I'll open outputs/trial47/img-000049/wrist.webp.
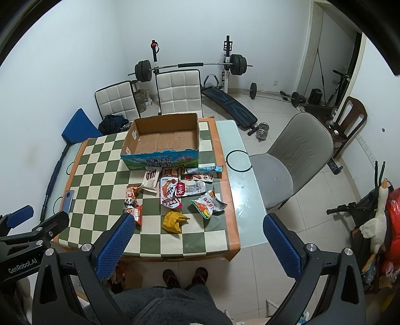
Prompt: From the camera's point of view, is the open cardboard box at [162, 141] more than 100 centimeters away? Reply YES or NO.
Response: NO.

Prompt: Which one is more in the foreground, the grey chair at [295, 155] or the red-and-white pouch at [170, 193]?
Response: The red-and-white pouch is closest.

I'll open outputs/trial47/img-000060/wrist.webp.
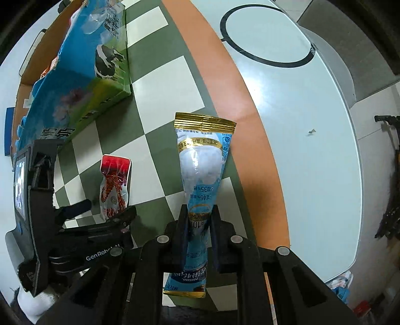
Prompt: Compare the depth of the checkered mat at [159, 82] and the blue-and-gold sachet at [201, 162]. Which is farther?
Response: the checkered mat

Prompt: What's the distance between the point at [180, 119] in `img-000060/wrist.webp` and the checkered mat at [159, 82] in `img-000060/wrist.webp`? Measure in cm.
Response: ~12 centimeters

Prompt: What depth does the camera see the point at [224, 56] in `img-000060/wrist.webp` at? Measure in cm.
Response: 16 centimeters.

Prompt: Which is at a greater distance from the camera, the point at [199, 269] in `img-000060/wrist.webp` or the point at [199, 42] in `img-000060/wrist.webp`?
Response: The point at [199, 42] in `img-000060/wrist.webp` is farther.

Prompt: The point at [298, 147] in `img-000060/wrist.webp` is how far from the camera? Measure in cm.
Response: 16 centimeters from the camera.

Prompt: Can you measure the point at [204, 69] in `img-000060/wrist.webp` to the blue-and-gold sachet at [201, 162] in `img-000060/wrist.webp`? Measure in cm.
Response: I get 14 centimeters.

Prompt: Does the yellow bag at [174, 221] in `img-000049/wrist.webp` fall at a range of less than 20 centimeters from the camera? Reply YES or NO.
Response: NO.

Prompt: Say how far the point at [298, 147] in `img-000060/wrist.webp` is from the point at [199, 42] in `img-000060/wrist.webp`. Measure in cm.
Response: About 19 centimeters, straight-line.

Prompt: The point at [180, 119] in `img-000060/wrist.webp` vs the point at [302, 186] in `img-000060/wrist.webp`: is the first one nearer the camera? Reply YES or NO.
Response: YES.

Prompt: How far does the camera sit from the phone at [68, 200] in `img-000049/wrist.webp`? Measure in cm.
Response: 58 centimeters or so.

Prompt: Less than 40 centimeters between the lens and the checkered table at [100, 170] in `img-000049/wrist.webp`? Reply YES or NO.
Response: NO.

